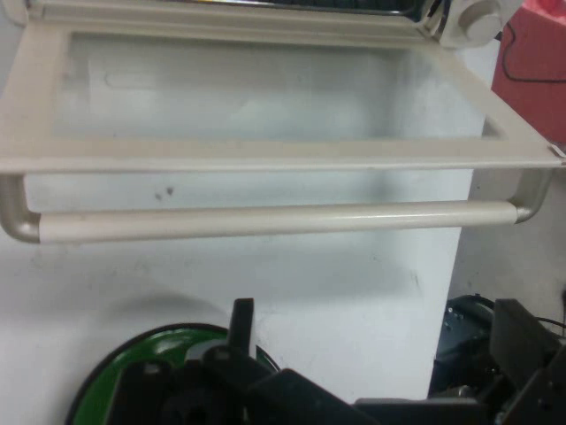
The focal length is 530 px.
Looking at this photo, what's the depth of the surface at (x=87, y=373)? Use m. Leave out the unit.

0.408

From this vantage point, how far off is the surface at (x=63, y=359)? Use m. Leave out the unit.

0.408

Depth estimate for the surface at (x=408, y=164), please. Use m. Leave out the unit.

0.359

Next: the surface at (x=233, y=272) or the surface at (x=86, y=145), which is closer to the camera?

surface at (x=86, y=145)

Length of the straight line joining the surface at (x=63, y=359) and the surface at (x=375, y=292)? Use m. Leave out the unit.

0.266

I need the actual distance from the surface at (x=86, y=145) to the surface at (x=408, y=164), not the on-screen one. Use m. Leave out the unit.

0.206

